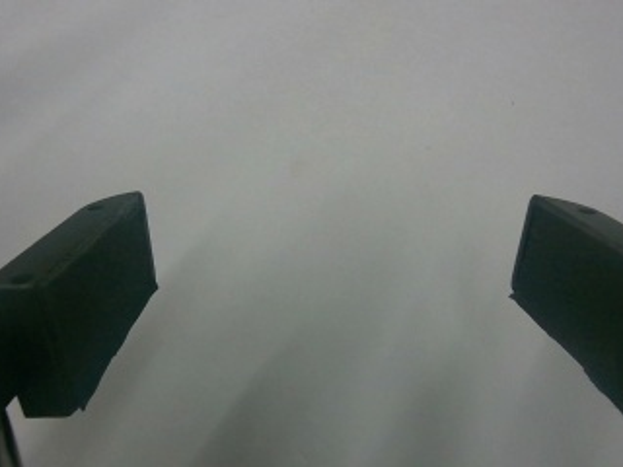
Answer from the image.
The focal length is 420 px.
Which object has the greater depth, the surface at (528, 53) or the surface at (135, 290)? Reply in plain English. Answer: The more distant is the surface at (528, 53).
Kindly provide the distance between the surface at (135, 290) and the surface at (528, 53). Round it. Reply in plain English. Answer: Close to 19 cm.
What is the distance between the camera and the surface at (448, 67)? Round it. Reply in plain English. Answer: 19 cm from the camera.
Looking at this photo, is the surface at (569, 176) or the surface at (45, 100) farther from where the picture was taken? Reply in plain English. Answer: The surface at (45, 100) is more distant.
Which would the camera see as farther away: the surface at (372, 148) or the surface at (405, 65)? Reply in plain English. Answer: Looks like the surface at (405, 65).
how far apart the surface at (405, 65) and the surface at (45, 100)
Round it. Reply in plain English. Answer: ~18 cm
